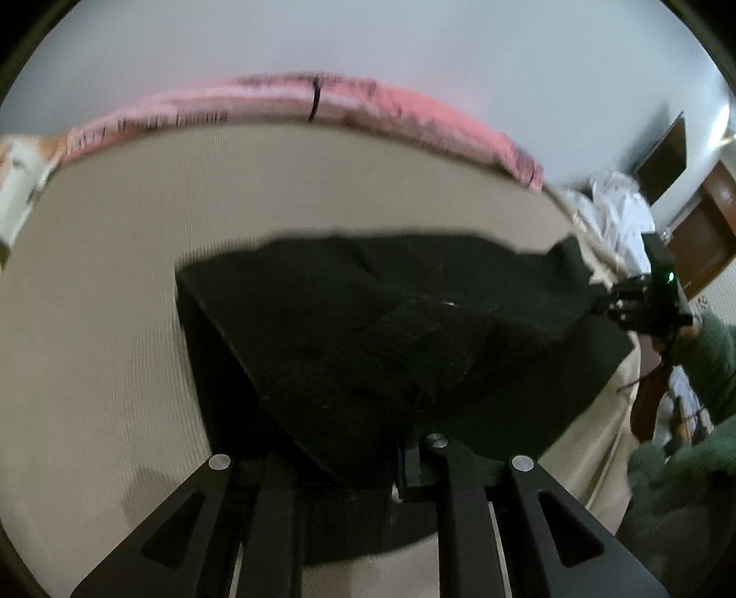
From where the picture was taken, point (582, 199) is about 0.868 m away.
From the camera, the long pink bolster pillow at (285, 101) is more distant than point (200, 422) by 0.154 m.
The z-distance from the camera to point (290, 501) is 0.055 m.
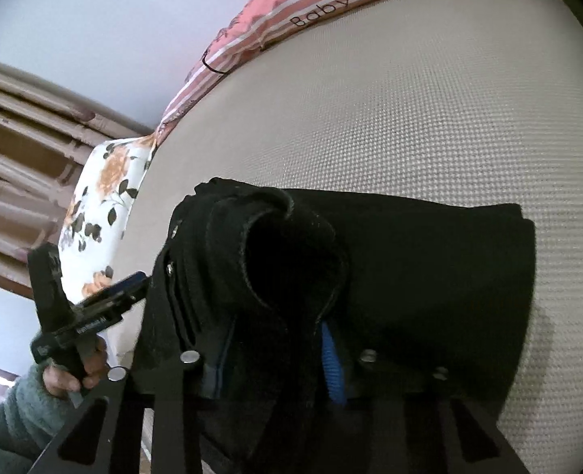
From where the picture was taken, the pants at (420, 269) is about 0.097 m away.
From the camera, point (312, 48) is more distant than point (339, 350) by 0.157 m.
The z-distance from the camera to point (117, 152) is 0.653 m.
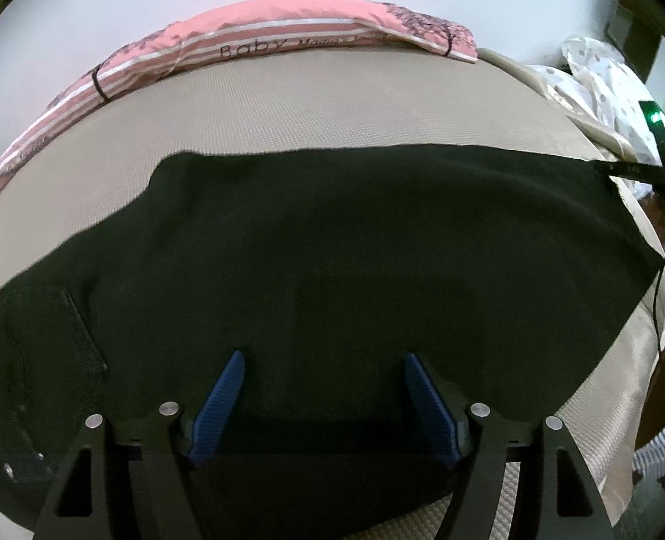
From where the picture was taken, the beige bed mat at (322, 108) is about 0.226 m away.
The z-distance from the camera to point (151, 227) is 0.143 m.
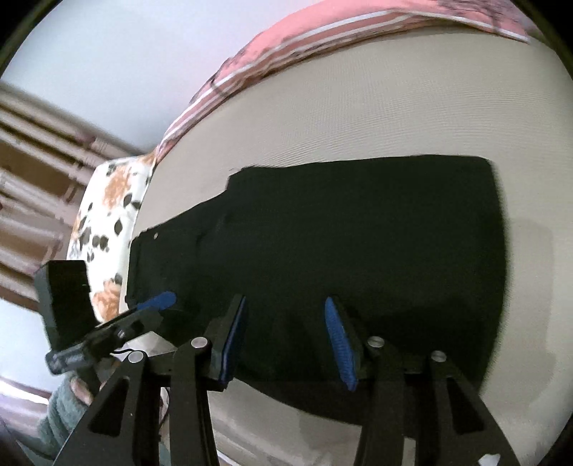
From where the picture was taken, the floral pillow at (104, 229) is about 0.559 m away.
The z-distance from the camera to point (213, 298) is 0.242 m.
